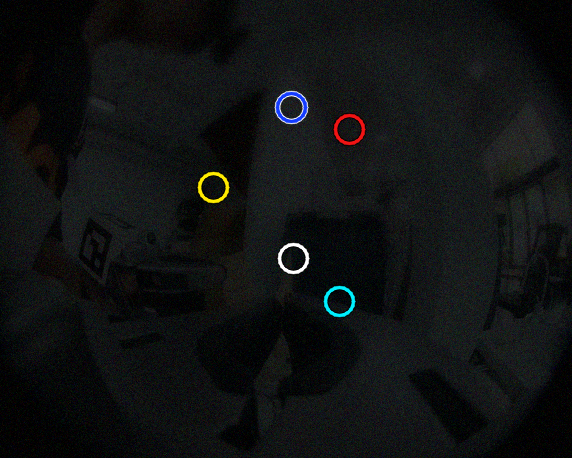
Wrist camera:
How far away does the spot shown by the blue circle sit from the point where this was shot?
122 centimeters
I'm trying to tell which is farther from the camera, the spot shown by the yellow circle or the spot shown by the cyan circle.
the spot shown by the yellow circle
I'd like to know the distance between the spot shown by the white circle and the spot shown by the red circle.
528 centimeters
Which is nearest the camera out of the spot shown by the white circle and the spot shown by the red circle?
the spot shown by the white circle
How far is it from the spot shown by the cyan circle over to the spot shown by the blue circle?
180 centimeters
